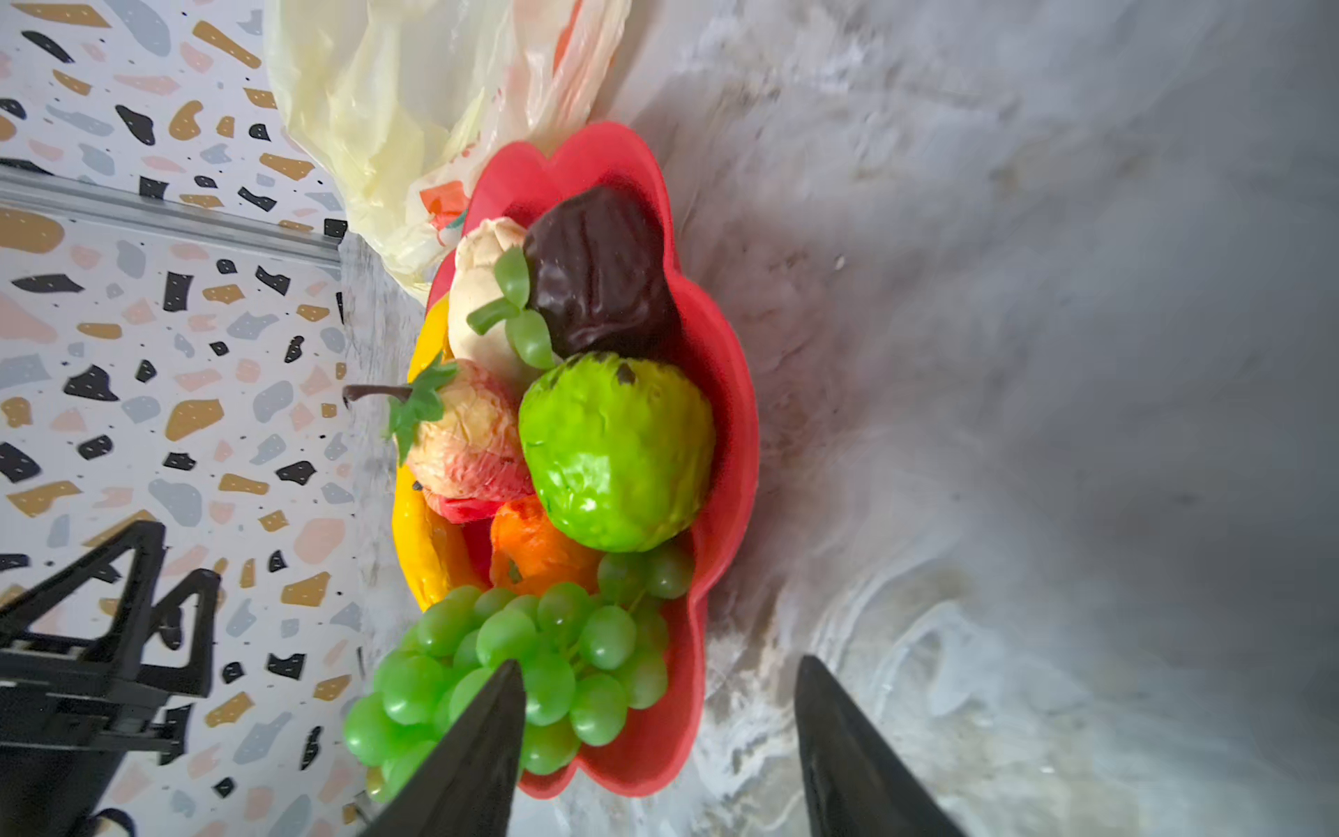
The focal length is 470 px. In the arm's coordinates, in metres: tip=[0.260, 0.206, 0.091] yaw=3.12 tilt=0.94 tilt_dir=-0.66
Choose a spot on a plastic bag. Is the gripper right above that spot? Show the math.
Plastic bag: at (365, 85)
Where the gripper would land: (849, 595)
Gap right in the picture ≈ -0.271 m
Gap up in the picture ≈ 0.253 m
Picture right, in the arm's axes = (cos(yaw), sin(yaw)) = (cos(3.12), sin(3.12)) = (-1.000, 0.022)
Picture up, in the arm's axes = (-sin(yaw), cos(yaw)) = (-0.022, -1.000)
Move = gap right * picture right + gap up * picture up = -0.271 * (-1.000, 0.022) + 0.253 * (-0.022, -1.000) = (0.265, -0.259) m
New position = tip + move = (0.260, 0.206) + (0.265, -0.259) = (0.525, -0.053) m
Distance to move = sqrt(0.265^2 + (-0.259)^2) = 0.371 m
Lined up (within 0.02 m)? 0.371 >= 0.02, so no
